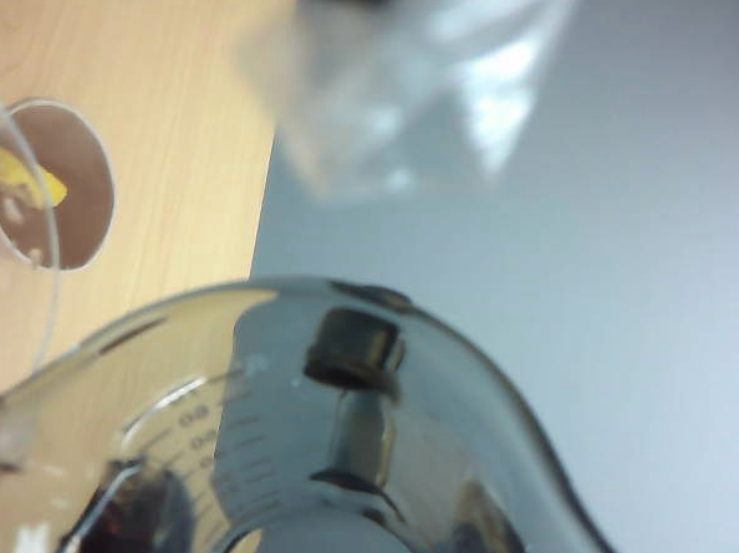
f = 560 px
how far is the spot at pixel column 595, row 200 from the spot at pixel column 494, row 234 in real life 14.1 cm
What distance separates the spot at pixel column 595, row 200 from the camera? I'd estimate 75.5 cm.
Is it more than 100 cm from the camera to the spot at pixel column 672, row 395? no
